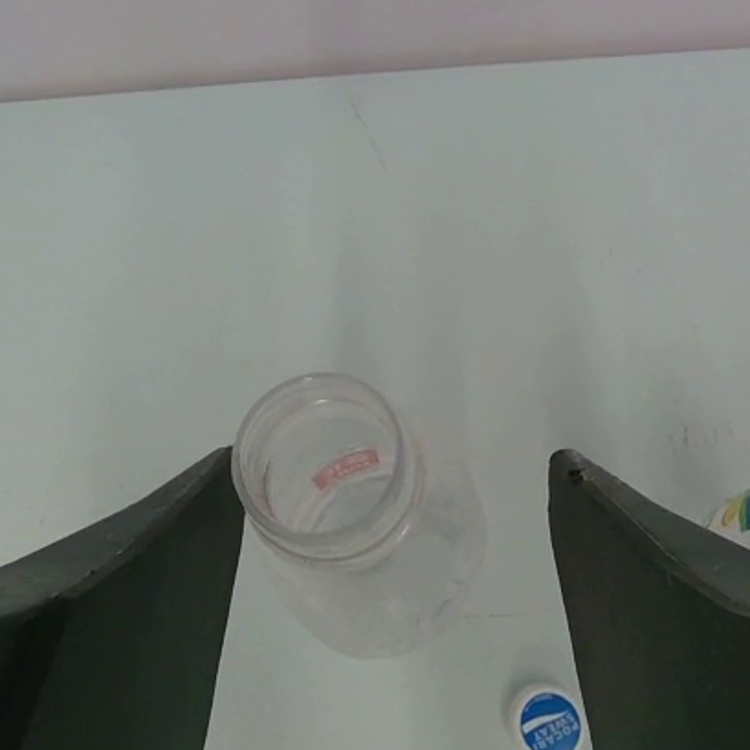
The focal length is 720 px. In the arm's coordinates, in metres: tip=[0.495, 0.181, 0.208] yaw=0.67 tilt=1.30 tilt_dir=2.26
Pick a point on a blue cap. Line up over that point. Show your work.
Blue cap: at (549, 723)
Going straight down, the gripper lands at: (426, 586)
Gap right in the picture ≈ 0.049 m
Gap up in the picture ≈ -0.056 m
Picture right, in the arm's axes = (cos(yaw), sin(yaw)) = (cos(0.67), sin(0.67)) = (0.784, 0.621)
Picture up, in the arm's axes = (-sin(yaw), cos(yaw)) = (-0.621, 0.784)
Move = gap right × picture right + gap up × picture up = 0.049 × (0.784, 0.621) + (-0.056) × (-0.621, 0.784) = (0.073, -0.013) m
Target = tip + move = (0.495, 0.181) + (0.073, -0.013) = (0.568, 0.168) m
Length of the move = √(0.073² + (-0.013)²) = 0.074 m
Lined up before the move (within 0.02 m)? 0.074 ≥ 0.02, so no
